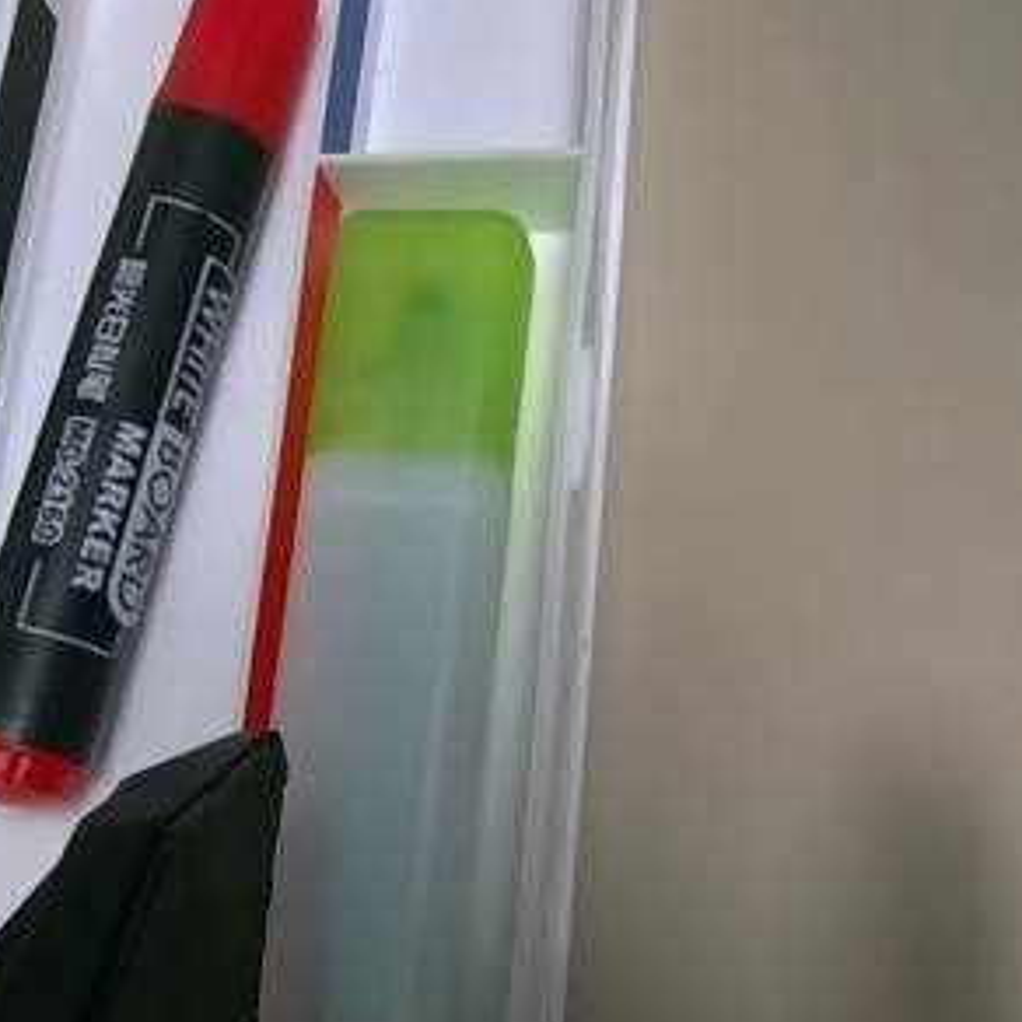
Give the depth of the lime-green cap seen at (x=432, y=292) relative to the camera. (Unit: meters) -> 0.176 meters.
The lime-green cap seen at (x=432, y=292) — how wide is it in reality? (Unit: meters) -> 0.025 meters.
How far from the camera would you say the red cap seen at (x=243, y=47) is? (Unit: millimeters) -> 188 millimeters.
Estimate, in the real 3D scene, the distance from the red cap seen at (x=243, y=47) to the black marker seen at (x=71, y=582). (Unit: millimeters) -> 80 millimeters.
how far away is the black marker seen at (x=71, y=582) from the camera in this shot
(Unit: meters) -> 0.168 meters.
